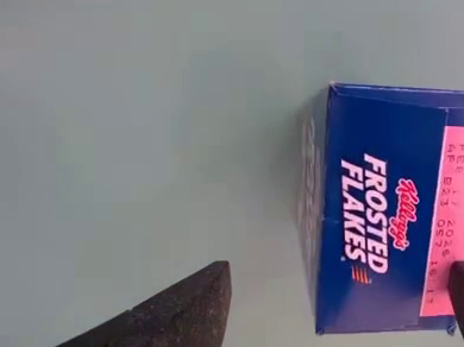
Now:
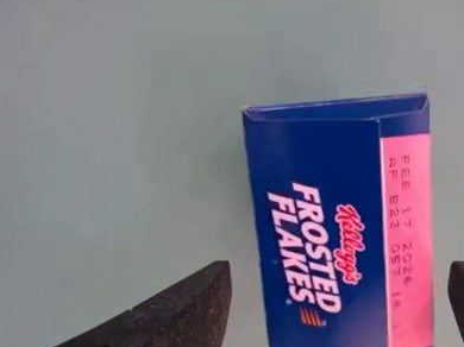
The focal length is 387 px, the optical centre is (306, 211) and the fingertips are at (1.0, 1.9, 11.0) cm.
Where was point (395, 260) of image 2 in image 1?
[439, 234]
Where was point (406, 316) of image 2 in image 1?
[439, 283]
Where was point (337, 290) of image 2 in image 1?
[386, 253]
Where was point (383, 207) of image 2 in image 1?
[438, 186]
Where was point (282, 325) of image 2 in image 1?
[333, 279]
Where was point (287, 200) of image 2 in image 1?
[357, 168]
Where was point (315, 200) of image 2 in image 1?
[382, 172]
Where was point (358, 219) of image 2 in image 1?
[415, 193]
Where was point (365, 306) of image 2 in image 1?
[407, 270]
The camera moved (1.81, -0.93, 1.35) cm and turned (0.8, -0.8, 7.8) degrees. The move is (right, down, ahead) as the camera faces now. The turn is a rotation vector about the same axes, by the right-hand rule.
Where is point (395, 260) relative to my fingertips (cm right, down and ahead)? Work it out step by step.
Same point in image 1: (439, 234)
Lens distortion: small
Without the rotation = (439, 234) rotated by (-0.8, 0.8, -7.8) degrees = (447, 221)
Parallax in x = 447 - 395 = 52 px
Pixels from centre = 447 - 306 = 141 px
Depth = (focal length * move right - pixels from centre * move ahead) / parallax = (387 * 1.81 - 141 * 1.35) / 52 = (700.47 - 190.35) / 52 = 510.12 / 52 = 9.8 cm
Right of the camera = (x - centre x) * depth / focal length = (395 - 306) * 9.8 / 387 = 2.3 cm
Down from the camera = (y - centre y) * depth / focal length = (260 - 211) * 9.8 / 387 = 1.2 cm
Offset = (right, down, depth) - fingertips = (2.3, 1.2, 9.8) - (1.0, 1.9, 11.0) = (1.3, -0.7, -1.2) cm
Would the fingertips close on that exact spot? yes
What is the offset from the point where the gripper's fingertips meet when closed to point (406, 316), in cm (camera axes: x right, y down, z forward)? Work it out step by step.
Same point in image 1: (439, 283)
Lens distortion: small
Without the rotation = (439, 283) rotated by (-0.8, 0.8, -7.8) degrees = (454, 270)
Parallax in x = 454 - 406 = 48 px
Pixels from centre = 454 - 306 = 148 px
Depth = (focal length * move right - pixels from centre * move ahead) / parallax = (387 * 1.81 - 148 * 1.35) / 48 = (700.47 - 199.8) / 48 = 500.67 / 48 = 10.4 cm
Right of the camera = (x - centre x) * depth / focal length = (406 - 306) * 10.4 / 387 = 2.7 cm
Down from the camera = (y - centre y) * depth / focal length = (316 - 211) * 10.4 / 387 = 2.8 cm
Offset = (right, down, depth) - fingertips = (2.7, 2.8, 10.4) - (1.0, 1.9, 11.0) = (1.7, 0.9, -0.6) cm
Would the fingertips close on that exact spot? yes
